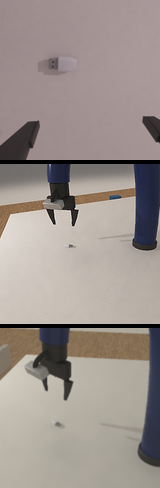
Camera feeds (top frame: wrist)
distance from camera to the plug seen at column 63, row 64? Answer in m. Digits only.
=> 0.169
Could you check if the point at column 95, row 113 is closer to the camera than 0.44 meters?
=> yes
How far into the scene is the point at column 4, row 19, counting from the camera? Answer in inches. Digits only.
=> 6.3
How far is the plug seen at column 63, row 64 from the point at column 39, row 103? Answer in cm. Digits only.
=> 6.6
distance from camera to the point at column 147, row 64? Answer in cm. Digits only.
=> 18.6
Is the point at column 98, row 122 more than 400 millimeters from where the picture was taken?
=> no
